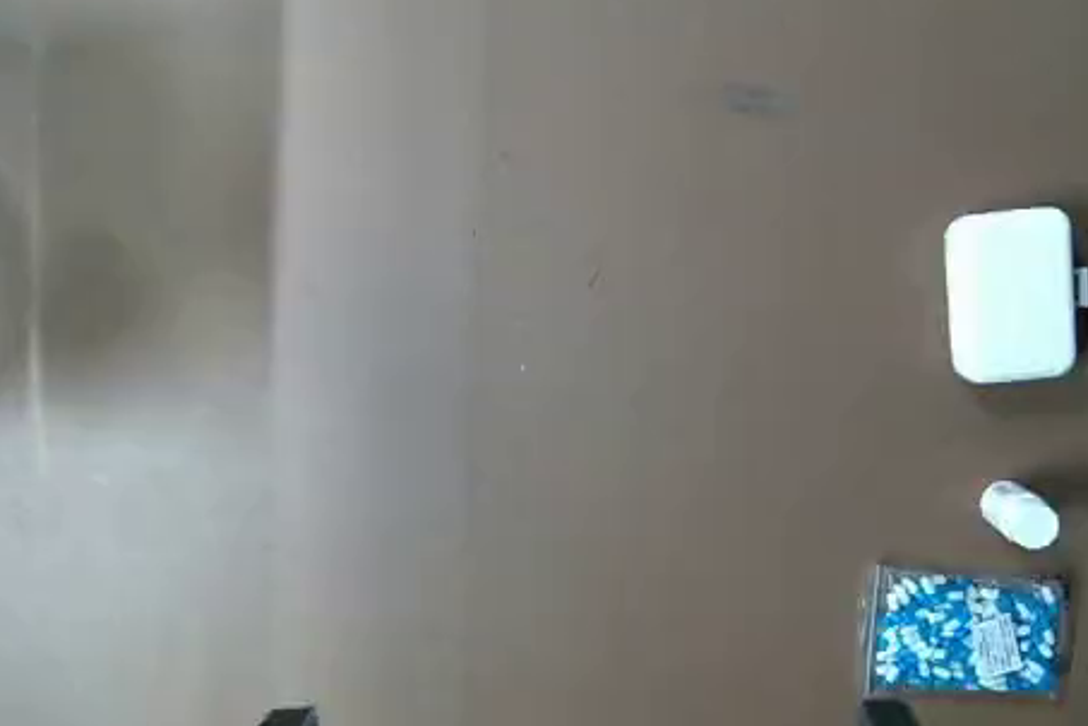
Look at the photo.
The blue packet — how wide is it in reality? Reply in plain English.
The real width of the blue packet is roughly 82 mm.
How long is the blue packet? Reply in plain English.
At full length, the blue packet measures close to 142 mm.
